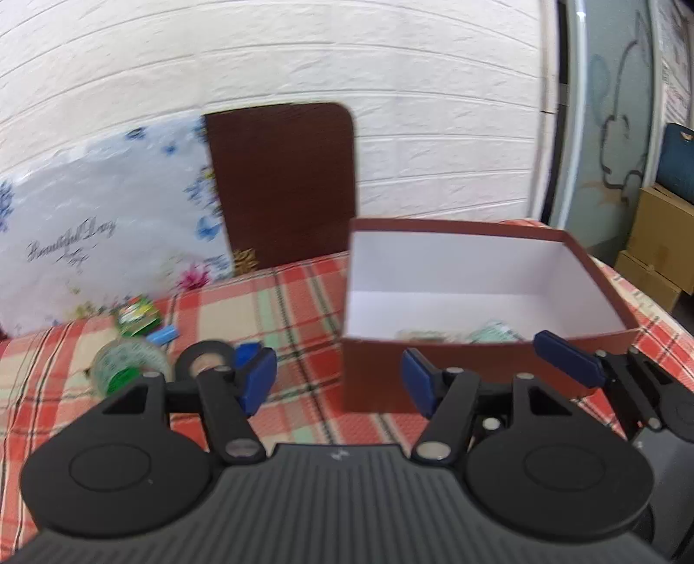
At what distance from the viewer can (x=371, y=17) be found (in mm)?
352

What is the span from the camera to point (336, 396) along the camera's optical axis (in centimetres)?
28.4

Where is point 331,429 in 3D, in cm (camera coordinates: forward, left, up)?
(25.4, 0.5, -12.8)

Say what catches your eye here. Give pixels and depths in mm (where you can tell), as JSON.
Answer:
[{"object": "blue cylinder", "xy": [163, 336], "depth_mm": 332}, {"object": "clear tape roll", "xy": [126, 365]}, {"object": "clear packet", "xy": [419, 335]}, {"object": "blue tape roll", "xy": [247, 352]}, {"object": "green pack", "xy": [137, 315], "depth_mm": 347}, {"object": "black tape roll", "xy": [204, 360]}]

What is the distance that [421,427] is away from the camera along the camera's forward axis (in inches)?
9.87

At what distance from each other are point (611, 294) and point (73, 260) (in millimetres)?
658

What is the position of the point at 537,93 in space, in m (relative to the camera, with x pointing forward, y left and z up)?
(0.510, -0.429, 0.398)

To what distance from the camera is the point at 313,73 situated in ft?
1.230

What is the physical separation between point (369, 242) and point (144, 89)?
34.7cm

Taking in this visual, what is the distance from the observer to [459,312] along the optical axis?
1.202 ft

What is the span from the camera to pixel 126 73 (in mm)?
280

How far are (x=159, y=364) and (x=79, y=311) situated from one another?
248mm

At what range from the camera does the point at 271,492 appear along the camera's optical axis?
47 mm

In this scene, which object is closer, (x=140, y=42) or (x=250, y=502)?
(x=250, y=502)

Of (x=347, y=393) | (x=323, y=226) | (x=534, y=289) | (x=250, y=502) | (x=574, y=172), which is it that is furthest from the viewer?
(x=574, y=172)

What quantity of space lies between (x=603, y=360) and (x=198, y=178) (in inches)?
17.38

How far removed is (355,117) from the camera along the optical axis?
0.428 meters

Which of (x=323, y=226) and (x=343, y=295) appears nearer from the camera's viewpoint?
(x=343, y=295)
